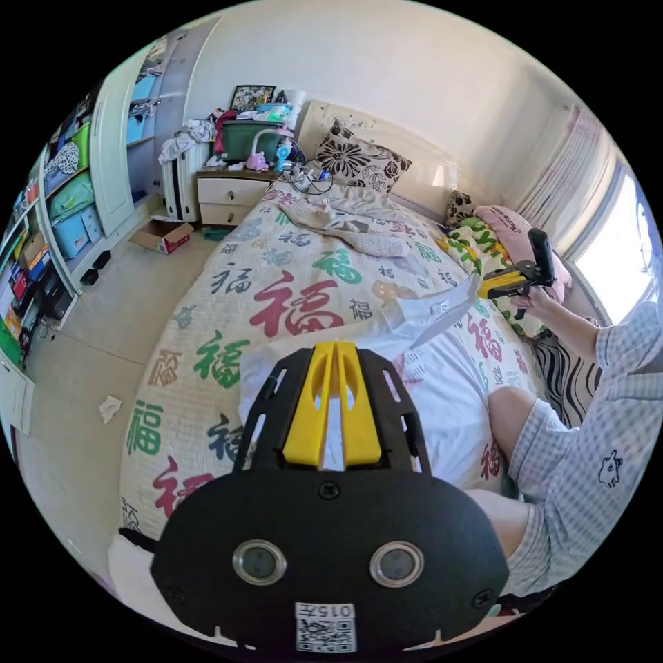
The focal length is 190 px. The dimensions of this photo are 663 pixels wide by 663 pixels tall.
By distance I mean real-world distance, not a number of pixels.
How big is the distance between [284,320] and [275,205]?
64.3 centimetres

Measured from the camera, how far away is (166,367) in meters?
0.29

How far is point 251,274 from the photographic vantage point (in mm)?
479

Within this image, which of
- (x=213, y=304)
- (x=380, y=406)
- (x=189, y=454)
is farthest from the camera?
(x=213, y=304)

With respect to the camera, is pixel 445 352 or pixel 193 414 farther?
pixel 445 352

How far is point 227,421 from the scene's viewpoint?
0.924 feet

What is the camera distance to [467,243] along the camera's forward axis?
1.01 metres

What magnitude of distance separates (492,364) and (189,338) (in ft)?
2.97

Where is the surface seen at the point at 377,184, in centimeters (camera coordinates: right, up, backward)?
(30.0, 104.8, -106.8)

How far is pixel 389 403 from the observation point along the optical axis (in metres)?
0.08

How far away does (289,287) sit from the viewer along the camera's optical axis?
1.587 ft

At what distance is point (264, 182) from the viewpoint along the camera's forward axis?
913 mm

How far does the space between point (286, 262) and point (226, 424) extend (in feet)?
1.49

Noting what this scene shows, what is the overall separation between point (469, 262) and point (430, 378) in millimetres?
958

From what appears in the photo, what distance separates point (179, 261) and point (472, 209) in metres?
2.30

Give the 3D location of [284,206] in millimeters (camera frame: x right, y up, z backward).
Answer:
(-211, 567, -710)

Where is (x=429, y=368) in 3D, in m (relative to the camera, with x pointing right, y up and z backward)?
(0.245, -0.079, -0.456)

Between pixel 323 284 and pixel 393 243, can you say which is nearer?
pixel 323 284

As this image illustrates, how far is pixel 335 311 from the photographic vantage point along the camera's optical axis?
0.48 m

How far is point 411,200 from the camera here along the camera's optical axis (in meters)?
1.38

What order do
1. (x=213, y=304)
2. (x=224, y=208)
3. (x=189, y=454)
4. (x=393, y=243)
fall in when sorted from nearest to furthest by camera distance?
(x=189, y=454)
(x=213, y=304)
(x=393, y=243)
(x=224, y=208)

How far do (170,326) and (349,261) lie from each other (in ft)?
1.82

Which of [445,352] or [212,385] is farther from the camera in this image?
[445,352]
